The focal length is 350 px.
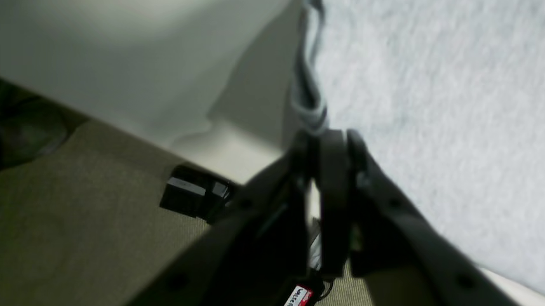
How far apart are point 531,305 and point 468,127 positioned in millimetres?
112

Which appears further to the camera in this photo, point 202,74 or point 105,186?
point 105,186

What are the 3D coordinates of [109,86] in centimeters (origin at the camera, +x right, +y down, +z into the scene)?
(-6.4, -2.7, 14.8)

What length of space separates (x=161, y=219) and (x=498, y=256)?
0.76m

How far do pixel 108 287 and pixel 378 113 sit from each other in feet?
2.90

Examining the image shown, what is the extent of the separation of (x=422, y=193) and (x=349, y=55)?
0.245 ft

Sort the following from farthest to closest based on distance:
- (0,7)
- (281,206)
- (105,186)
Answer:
(105,186) > (0,7) > (281,206)

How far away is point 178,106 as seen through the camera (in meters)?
0.15

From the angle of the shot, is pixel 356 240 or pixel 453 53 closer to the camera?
pixel 356 240

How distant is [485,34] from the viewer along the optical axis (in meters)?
0.14

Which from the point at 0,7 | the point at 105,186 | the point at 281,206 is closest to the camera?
the point at 281,206

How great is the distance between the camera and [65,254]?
84.1 cm

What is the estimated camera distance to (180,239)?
0.84 meters

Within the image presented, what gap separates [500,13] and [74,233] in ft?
2.97

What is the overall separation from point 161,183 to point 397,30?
742 mm

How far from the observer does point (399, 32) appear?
0.472 ft

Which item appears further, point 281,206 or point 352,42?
point 352,42

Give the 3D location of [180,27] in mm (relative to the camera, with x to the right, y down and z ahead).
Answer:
(-36, -50, 144)

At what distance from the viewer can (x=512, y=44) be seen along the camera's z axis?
0.15m

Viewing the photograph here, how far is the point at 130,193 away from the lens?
0.82 metres

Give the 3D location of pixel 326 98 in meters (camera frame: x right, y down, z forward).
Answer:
(0.024, -0.024, 0.148)

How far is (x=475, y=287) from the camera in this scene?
56 mm

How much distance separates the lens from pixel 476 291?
0.06 m
